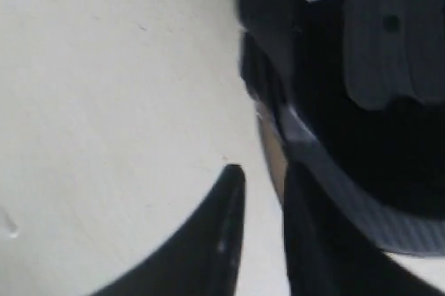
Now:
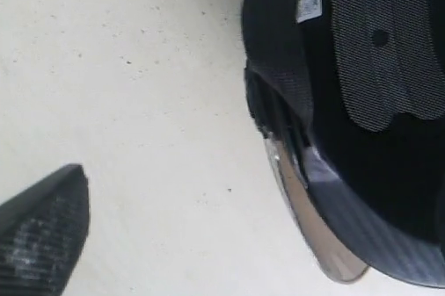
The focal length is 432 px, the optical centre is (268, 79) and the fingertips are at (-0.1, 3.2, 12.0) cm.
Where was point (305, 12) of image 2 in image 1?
out of view
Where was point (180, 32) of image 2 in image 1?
[197, 4]
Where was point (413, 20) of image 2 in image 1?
[427, 11]
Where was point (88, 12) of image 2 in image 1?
out of view
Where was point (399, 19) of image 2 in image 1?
[413, 8]
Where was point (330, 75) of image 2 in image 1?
[336, 54]
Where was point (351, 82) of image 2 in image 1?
[354, 61]
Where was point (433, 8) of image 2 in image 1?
out of view
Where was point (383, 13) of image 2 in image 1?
[398, 0]
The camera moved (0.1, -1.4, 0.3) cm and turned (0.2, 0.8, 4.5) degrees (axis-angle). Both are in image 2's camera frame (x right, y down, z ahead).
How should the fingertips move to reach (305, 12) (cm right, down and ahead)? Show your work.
Same point in image 1: out of view, so can't triangulate
Depth ~ 28.0 cm
Right of the camera = (x - centre x) * depth / focal length = (305 - 268) * 28.0 / 432 = 2.4 cm
Down from the camera = (y - centre y) * depth / focal length = (12 - 79) * 28.0 / 432 = -4.3 cm
Offset = (right, down, depth) - fingertips = (2.4, -4.3, 28.0) - (-0.1, 3.2, 12.0) = (2.5, -7.5, 16.0) cm
If I closed now, would that point be between the fingertips? no
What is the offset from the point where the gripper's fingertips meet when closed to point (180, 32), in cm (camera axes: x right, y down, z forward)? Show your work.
Same point in image 1: (197, 4)
Lens distortion: small, but the parallax is too slight for a reliable depth
Depth ~ 30.1 cm
Right of the camera = (x - centre x) * depth / focal length = (180 - 268) * 30.1 / 432 = -6.1 cm
Down from the camera = (y - centre y) * depth / focal length = (32 - 79) * 30.1 / 432 = -3.3 cm
Offset = (right, down, depth) - fingertips = (-6.1, -3.3, 30.1) - (-0.1, 3.2, 12.0) = (-6.0, -6.5, 18.1) cm
If I closed now, would that point be between the fingertips? no
